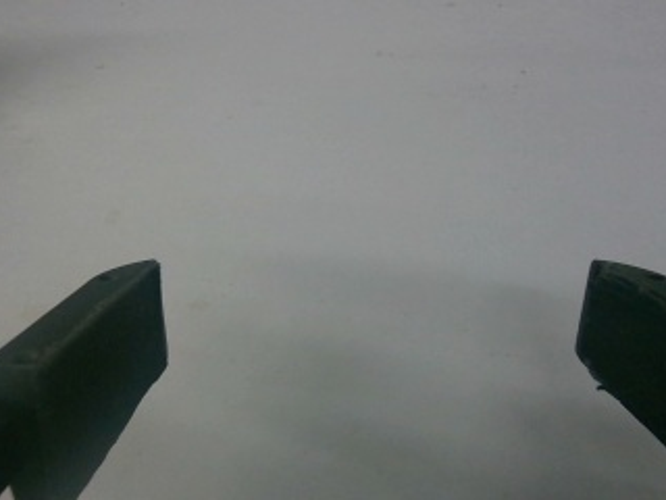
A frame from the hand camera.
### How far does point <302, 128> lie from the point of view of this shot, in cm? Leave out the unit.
18.5

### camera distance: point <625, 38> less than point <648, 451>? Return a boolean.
False

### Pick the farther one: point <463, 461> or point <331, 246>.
point <331, 246>

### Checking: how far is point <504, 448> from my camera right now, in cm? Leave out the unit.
10.6

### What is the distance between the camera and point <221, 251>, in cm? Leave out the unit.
15.3

